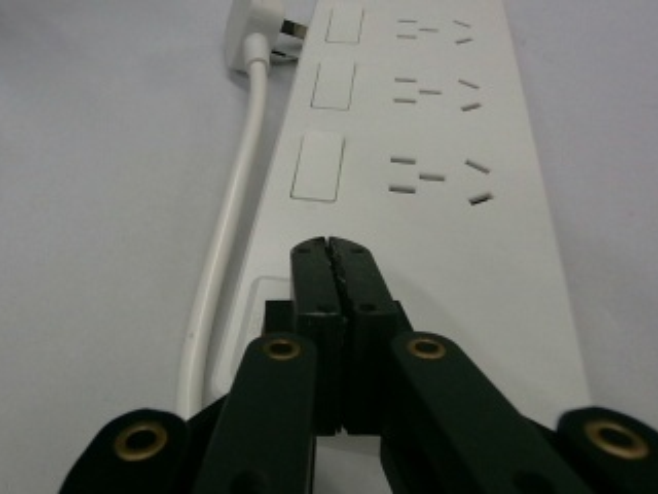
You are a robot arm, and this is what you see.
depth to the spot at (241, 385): 0.061m.
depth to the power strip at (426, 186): 0.140m.
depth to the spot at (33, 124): 0.188m.
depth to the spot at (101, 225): 0.156m.
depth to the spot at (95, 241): 0.152m.
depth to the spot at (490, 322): 0.114m.
